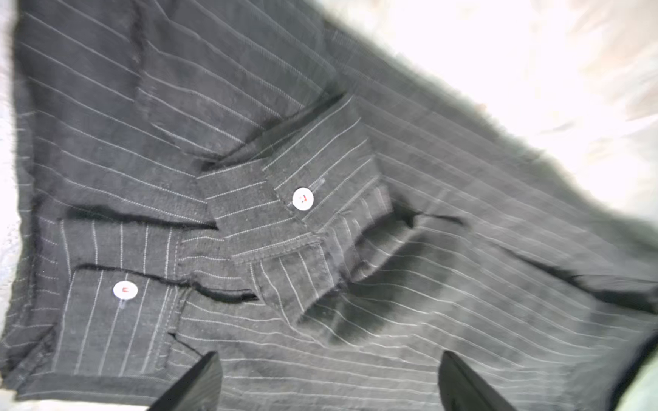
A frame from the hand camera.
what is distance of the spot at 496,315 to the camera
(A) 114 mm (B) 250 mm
(B) 250 mm
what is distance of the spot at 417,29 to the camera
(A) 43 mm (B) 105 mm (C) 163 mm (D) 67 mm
(C) 163 mm
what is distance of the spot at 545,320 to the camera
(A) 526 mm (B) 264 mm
(B) 264 mm
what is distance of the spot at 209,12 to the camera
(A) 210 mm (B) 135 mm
(B) 135 mm
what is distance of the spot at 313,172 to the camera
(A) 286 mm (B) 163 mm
(B) 163 mm
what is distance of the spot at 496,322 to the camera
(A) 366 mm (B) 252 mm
(B) 252 mm
